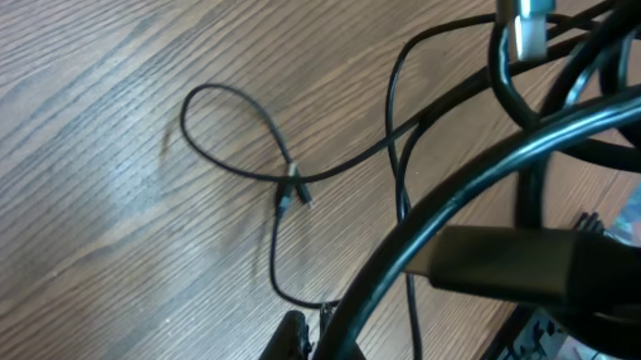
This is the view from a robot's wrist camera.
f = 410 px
### Tell me the distance between the camera and the spot at pixel <127, 340>.
(A) 45.9 centimeters
(B) 30.6 centimeters
(B)

### Tell me the distance between the camera and the spot at pixel <76, 96>.
(A) 30.1 centimeters
(B) 13.7 centimeters
(A)

### Tell me the distance between the camera and the spot at pixel <421, 136>.
(A) 24.4 centimeters
(B) 13.1 centimeters
(C) 45.6 centimeters
(C)

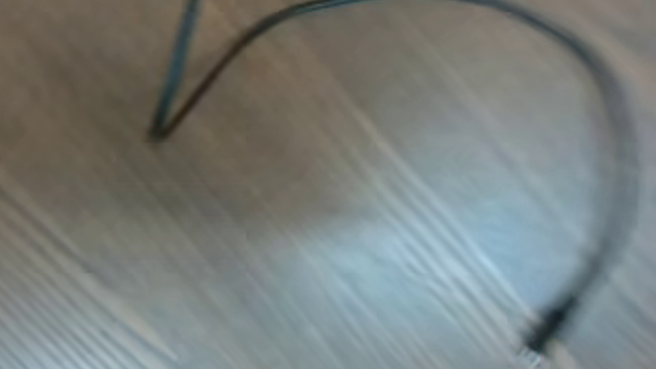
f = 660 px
### Tell me the distance between the camera and the spot at pixel <606, 363>.
(A) 74.6 centimeters
(B) 17.2 centimeters
(C) 35.8 centimeters
(D) 155.4 centimeters
(C)

### Tell me the distance between the camera and the spot at pixel <457, 186>.
(A) 16.2 centimeters
(B) 34.8 centimeters
(B)

### Tell me the distance between the camera and the spot at pixel <445, 13>.
(A) 34.3 centimeters
(B) 56.8 centimeters
(A)

